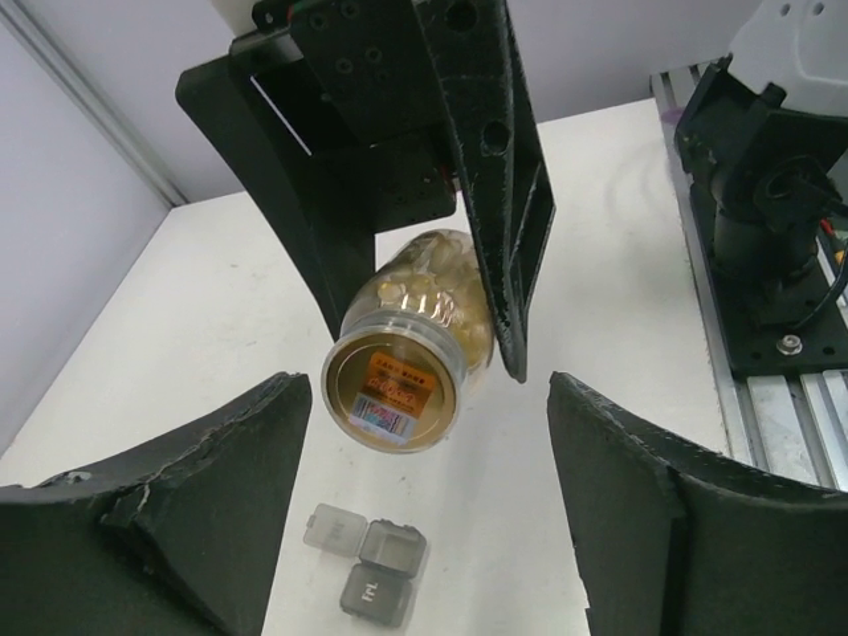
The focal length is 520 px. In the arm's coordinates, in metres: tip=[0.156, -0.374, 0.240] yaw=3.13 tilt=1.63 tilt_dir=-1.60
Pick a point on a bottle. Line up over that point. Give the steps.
Bottle: pixel (411, 354)
Where the gripper would land: (424, 386)
Error right in the picture ≈ 0.003 m
Error up in the picture ≈ -0.003 m
Picture right, in the arm's axes = (cos(yaw), sin(yaw)) = (cos(3.13), sin(3.13)) = (-1.000, 0.012)
Picture up, in the arm's axes = (-sin(yaw), cos(yaw)) = (-0.012, -1.000)
Move = error right × picture right + error up × picture up = 0.003 × (-1.000, 0.012) + (-0.003) × (-0.012, -1.000) = (-0.003, 0.003) m
Target = tip + move = (0.156, -0.374) + (-0.003, 0.003) = (0.153, -0.371) m
Distance to move = √((-0.003)² + 0.003²) = 0.004 m
Already lined up (within 0.02 m)? 0.004 < 0.02, so yes
